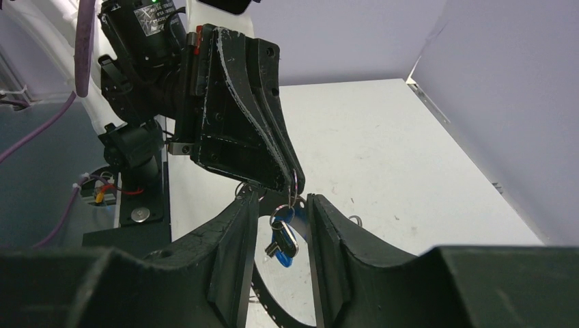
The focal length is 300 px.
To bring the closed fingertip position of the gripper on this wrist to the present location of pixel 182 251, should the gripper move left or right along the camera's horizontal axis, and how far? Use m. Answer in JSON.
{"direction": "left", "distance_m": 0.024}

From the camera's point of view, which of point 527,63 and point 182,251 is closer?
point 182,251

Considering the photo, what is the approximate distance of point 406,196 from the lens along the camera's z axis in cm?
62.5

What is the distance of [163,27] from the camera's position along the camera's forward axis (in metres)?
0.250

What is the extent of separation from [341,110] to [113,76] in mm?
587

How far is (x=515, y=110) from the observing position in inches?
25.85

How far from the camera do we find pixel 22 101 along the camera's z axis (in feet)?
2.091

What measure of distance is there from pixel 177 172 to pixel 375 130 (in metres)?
0.481

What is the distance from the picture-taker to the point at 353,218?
57.0 cm

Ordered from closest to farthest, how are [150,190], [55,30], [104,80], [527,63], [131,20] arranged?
[131,20] < [104,80] < [55,30] < [150,190] < [527,63]

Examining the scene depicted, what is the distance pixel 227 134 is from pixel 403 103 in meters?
0.749

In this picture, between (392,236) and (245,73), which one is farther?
(392,236)

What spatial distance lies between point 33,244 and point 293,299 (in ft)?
1.365

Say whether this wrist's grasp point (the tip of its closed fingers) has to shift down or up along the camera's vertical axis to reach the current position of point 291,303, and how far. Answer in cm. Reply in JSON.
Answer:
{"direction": "down", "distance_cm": 19.8}

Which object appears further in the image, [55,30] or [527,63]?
[527,63]

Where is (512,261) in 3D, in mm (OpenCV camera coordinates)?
(26, 11, 33)

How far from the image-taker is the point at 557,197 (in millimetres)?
600

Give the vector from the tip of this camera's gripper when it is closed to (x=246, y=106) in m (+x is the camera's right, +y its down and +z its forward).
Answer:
(-0.024, -0.055, 0.043)

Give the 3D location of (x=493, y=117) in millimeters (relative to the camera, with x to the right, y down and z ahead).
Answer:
(497, -111, 708)

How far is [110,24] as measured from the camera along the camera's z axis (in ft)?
0.821

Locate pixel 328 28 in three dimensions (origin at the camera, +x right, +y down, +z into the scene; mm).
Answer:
(105, -343, 750)

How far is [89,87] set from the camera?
0.414m

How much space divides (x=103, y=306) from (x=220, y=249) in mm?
49

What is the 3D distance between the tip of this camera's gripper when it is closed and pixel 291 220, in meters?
0.038

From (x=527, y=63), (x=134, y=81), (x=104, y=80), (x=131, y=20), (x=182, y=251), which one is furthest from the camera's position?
(x=527, y=63)

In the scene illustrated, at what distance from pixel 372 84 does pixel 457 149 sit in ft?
1.000

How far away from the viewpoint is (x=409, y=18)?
0.793 meters
